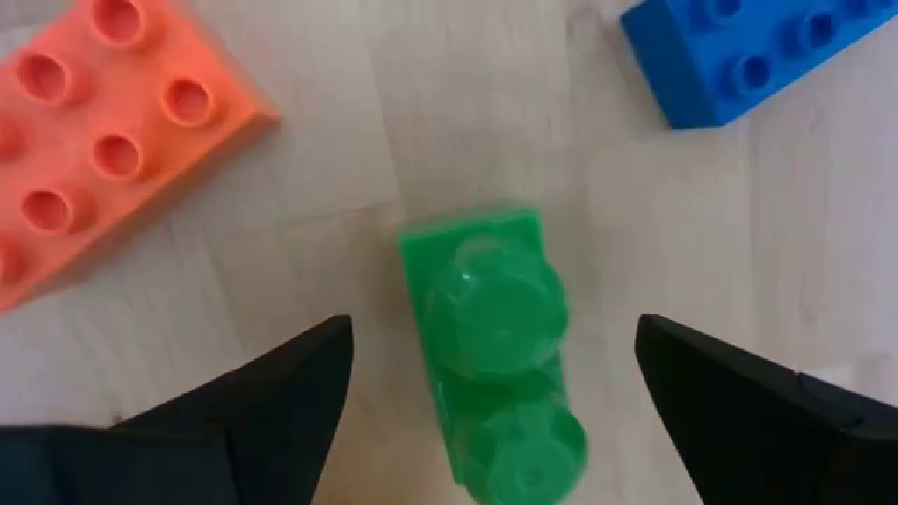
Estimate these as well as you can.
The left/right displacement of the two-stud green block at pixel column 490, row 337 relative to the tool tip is 0.3 cm left.
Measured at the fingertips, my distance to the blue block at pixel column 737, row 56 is 8.0 cm.
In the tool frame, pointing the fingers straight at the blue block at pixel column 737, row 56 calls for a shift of 5.0 cm right and 6.1 cm up.
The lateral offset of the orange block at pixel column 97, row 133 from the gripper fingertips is 7.5 cm left.
